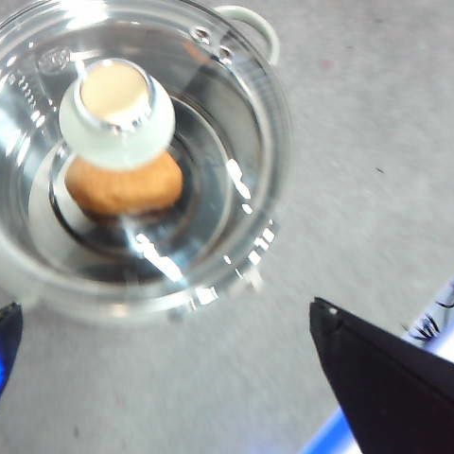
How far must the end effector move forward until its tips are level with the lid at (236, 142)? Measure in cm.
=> 24.7 centimeters
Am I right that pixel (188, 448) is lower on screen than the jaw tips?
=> yes
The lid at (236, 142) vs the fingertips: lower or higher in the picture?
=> higher
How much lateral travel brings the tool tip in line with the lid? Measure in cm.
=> 5.9 centimeters right
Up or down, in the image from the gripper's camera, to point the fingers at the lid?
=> up
